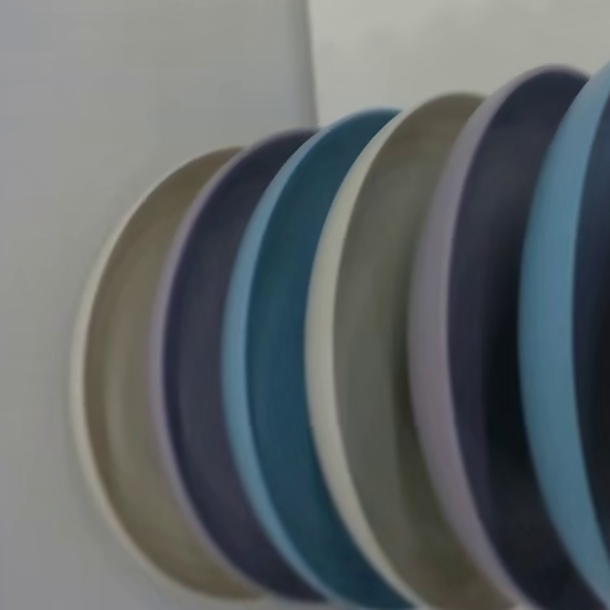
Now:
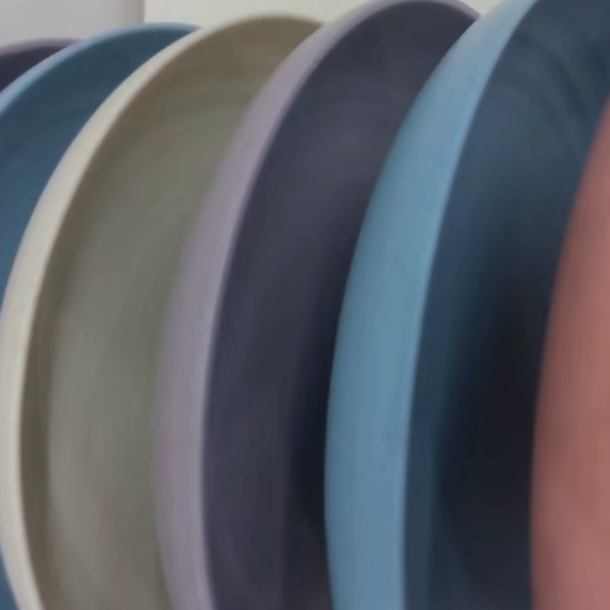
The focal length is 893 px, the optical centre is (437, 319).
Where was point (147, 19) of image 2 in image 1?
[317, 101]
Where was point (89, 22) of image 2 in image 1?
[275, 110]
